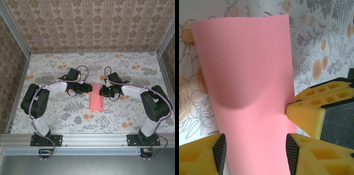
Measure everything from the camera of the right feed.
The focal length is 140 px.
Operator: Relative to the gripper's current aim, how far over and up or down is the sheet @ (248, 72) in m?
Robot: Just 0.006 m to the left and 0.033 m up.
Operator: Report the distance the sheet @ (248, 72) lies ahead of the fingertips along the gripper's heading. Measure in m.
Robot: The sheet @ (248, 72) is 0.038 m ahead.
